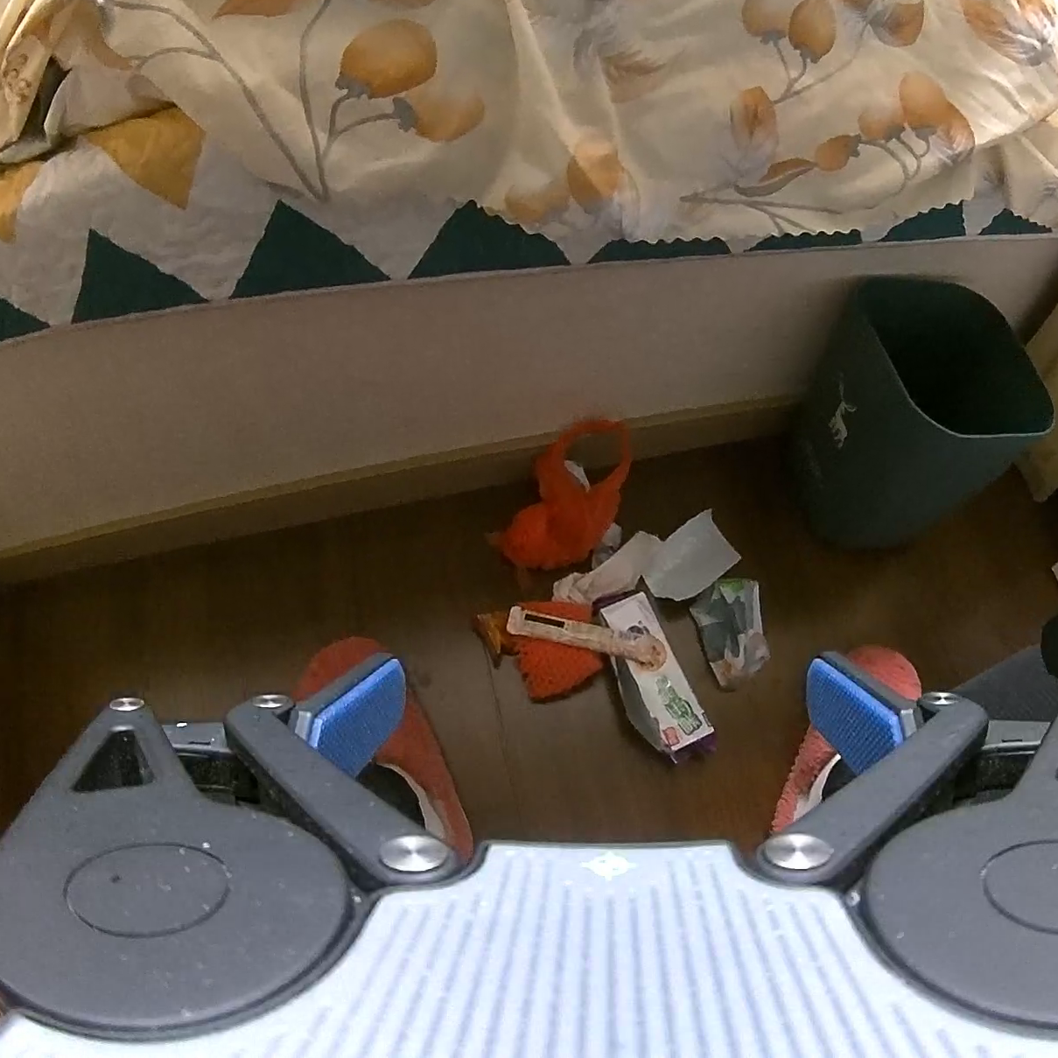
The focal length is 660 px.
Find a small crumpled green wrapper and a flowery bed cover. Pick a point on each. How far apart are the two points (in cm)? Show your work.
Small crumpled green wrapper: pixel (732, 630), depth: about 70.7 cm
Flowery bed cover: pixel (527, 70), depth: about 33.5 cm
Offset across the image: about 44.3 cm
Depth offset = 70.7 - 33.5 = 37.2 cm
Straight-line distance = sqrt(offset across the image^2 + depth offset^2) = sqrt(44.3^2 + 37.2^2) = 57.8 cm
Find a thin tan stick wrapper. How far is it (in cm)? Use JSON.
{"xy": [579, 626], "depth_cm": 68.0}
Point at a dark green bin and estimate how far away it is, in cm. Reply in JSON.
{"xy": [921, 437], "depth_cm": 60.0}
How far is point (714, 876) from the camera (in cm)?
5.7
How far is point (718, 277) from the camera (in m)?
0.598
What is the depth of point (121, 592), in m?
0.672
